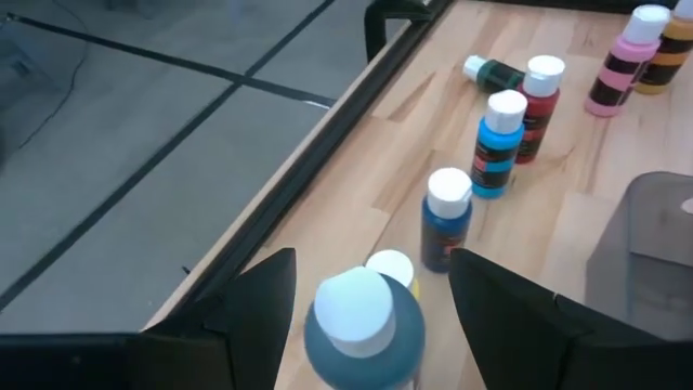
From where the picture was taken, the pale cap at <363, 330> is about 11.7 cm away.
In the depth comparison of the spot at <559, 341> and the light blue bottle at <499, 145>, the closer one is the spot at <559, 341>.
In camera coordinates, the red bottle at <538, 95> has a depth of 28.3 cm.
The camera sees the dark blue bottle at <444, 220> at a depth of 23.1 cm.
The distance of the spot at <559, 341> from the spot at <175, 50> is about 287.4 cm.
